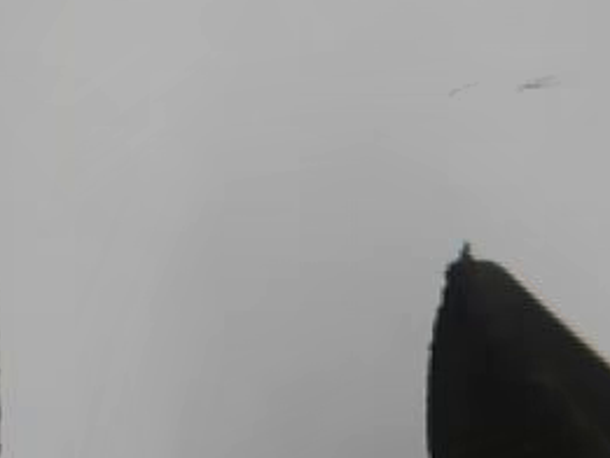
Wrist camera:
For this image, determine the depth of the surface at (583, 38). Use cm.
36.8 cm.
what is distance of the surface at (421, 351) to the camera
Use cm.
32.4 cm.
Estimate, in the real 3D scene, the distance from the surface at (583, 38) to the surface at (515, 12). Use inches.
0.9 in.
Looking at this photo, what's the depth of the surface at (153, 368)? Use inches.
12.8 in.
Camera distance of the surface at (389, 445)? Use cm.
31.4 cm.
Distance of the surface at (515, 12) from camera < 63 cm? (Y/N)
Y.
